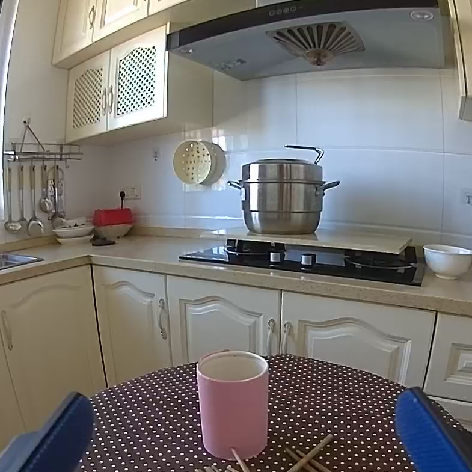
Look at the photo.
Side to side, the width of the pink cup is about 7.7 centimeters.
The image puts the black hob at a depth of 111.0 centimeters.
Of the steel pot @ (281,192) and the pink cup, nearest the camera position is the pink cup.
Taking depth into account, the white bowl @ (448,263) and the steel pot @ (281,192) are 56.7 centimeters apart.
